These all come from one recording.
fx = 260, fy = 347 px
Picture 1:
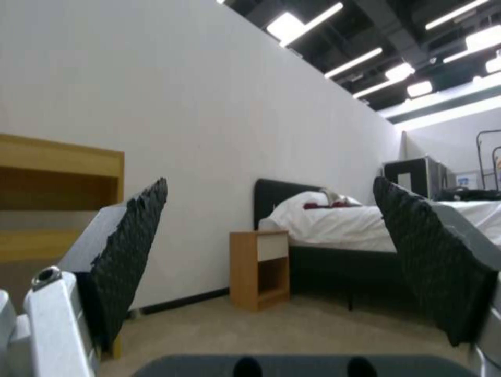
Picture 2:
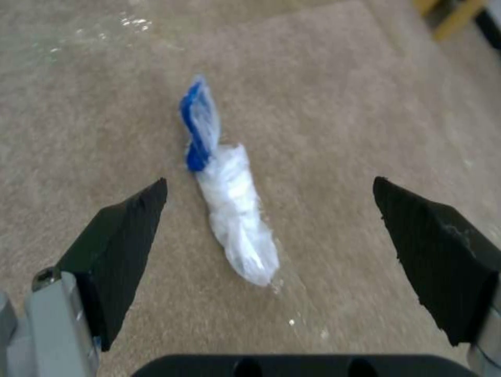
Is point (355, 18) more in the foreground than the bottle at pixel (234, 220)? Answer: no
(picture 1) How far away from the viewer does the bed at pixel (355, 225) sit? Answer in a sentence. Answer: Looking through the camera, the bed at pixel (355, 225) is about 1.7 m away.
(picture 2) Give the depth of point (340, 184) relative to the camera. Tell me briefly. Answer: Looking through the camera, point (340, 184) is about 0.4 m away.
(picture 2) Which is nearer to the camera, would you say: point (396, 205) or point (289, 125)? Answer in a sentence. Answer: In the comparison between point (396, 205) and point (289, 125), the closer to the camera is point (396, 205).
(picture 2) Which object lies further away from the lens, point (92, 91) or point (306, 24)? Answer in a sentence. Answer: Comparing point (306, 24) and point (92, 91), the more distant object is point (306, 24).
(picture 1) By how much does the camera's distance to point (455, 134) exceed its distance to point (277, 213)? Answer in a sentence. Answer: The depth offset of point (455, 134) relative to point (277, 213) is 2.3 m.
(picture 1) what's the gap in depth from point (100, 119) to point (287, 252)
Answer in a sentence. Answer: From the camera, point (287, 252) is more distant than point (100, 119) by 0.4 m.
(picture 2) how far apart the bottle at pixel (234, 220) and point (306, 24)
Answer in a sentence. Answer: Point (306, 24) lies at a distance from the bottle at pixel (234, 220) of about 0.4 m.
